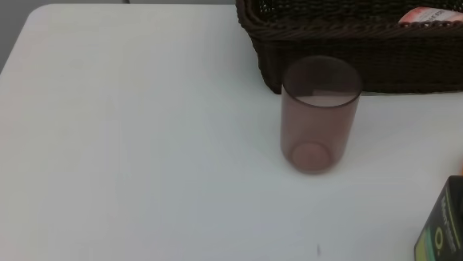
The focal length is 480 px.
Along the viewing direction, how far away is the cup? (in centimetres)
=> ~40.0 centimetres
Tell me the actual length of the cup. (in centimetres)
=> ~11.1 centimetres
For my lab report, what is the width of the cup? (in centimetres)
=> ~6.2 centimetres
